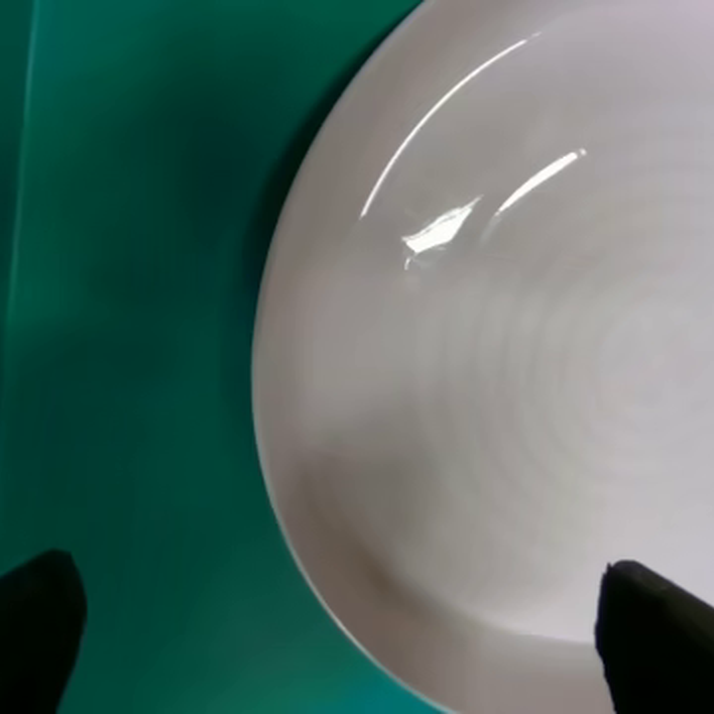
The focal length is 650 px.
wrist-cam fingertip alignment to the white plate at pixel (611, 356) = Right: 6.4 centimeters, then up: 0.6 centimeters.
forward distance from the gripper tips along the gripper's pointing direction to the white plate at pixel (611, 356) = 6.6 centimeters.
